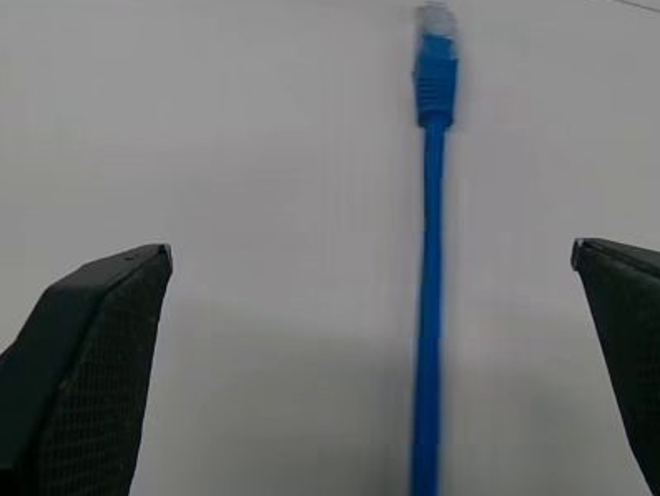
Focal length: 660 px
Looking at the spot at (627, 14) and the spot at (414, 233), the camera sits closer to the spot at (414, 233).
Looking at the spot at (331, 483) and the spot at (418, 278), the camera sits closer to the spot at (331, 483).
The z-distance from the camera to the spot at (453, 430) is 5.5 in.
